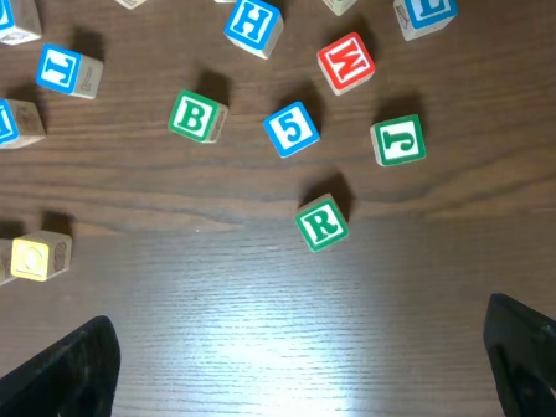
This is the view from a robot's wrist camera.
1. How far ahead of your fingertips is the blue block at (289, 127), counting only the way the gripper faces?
20.0 centimeters
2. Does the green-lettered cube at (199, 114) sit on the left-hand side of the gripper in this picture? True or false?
True
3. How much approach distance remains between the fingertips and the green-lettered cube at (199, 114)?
20.8 centimeters
